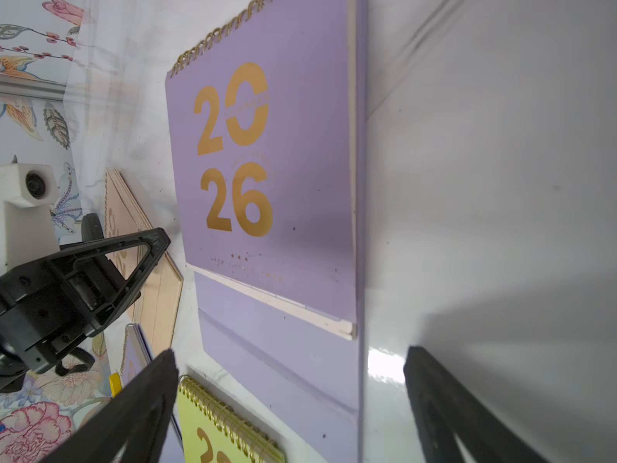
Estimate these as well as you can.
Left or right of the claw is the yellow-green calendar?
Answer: Left
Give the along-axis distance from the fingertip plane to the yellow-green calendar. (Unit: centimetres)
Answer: 4.6 cm
